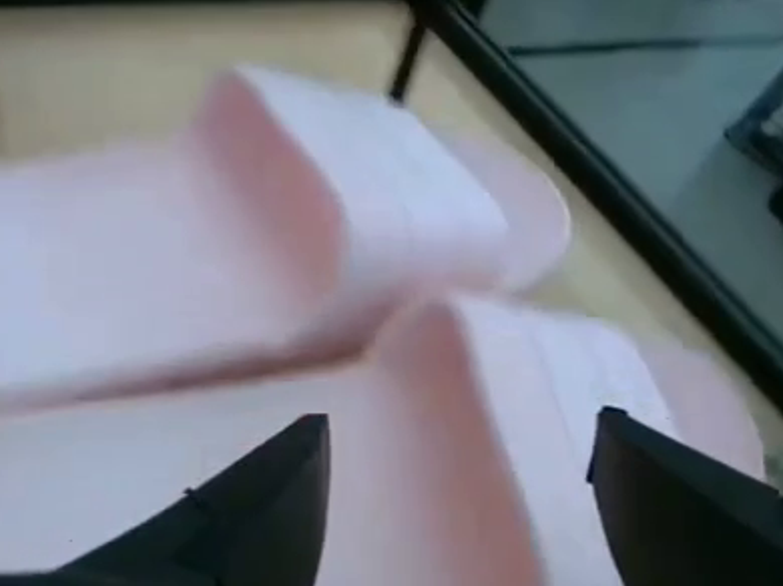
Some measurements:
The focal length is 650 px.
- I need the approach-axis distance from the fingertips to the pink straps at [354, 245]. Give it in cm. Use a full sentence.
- The fingertips would draw even with the pink straps at [354, 245] after a forward move of 7.4cm.
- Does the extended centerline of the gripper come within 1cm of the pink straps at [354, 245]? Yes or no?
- no
